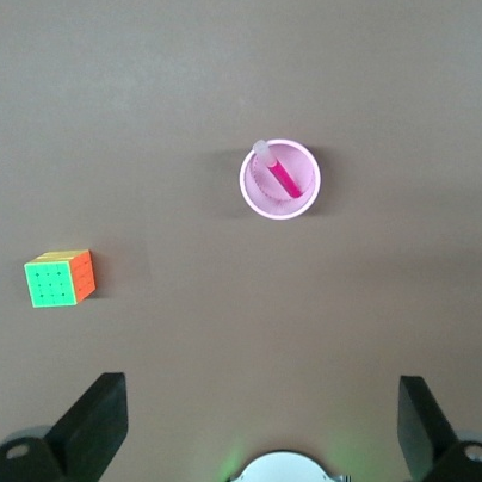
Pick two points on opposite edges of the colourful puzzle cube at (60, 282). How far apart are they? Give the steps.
True span ≈ 7.1 cm
Edge pixels: (56, 252), (63, 304)
Span in the image = √((63 - 56)² + (304 - 252)²) = 52 px
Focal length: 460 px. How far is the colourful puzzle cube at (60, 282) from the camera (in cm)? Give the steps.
Depth = focal length · true span / span in the image = 460 · 7.1 / 52 = 62.8 cm
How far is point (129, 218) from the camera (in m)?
0.632
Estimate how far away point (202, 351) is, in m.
0.672
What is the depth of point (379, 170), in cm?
60.7
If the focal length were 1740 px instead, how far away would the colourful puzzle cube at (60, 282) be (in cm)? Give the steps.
Depth = focal length · true span / span in the image = 1740 · 7.1 / 52 = 237.6 cm
